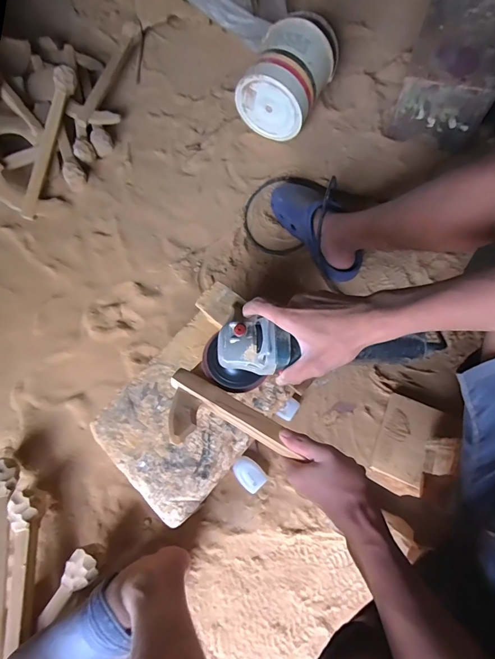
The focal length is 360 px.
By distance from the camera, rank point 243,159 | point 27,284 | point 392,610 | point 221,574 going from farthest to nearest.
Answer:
point 243,159, point 27,284, point 221,574, point 392,610

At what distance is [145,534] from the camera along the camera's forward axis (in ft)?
2.133

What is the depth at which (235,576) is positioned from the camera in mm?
625

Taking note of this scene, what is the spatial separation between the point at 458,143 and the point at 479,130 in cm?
5.0

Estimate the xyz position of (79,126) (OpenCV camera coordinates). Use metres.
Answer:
(-0.422, -0.510, 0.911)

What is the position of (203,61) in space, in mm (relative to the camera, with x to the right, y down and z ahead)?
(-124, -752, 1020)

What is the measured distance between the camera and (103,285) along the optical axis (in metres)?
0.826

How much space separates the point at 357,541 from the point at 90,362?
0.614 m

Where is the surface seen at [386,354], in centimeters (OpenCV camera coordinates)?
(16.9, 3.1, 44.0)

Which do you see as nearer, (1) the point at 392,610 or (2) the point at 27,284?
(1) the point at 392,610

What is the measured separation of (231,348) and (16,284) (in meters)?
0.660

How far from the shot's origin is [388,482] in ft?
2.164

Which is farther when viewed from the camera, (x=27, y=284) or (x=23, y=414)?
(x=27, y=284)

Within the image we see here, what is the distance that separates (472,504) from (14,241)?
1.007 m

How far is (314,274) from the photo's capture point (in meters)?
0.800

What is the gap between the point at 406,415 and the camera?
0.681m

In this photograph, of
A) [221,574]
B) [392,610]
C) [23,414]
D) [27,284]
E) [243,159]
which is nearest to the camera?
[392,610]

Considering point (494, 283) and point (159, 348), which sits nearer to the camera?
point (494, 283)

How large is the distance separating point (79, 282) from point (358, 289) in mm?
631

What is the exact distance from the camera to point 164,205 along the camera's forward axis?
0.890 m

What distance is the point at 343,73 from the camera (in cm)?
100.1

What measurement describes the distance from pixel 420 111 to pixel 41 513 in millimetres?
1131

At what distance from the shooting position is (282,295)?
0.794 meters
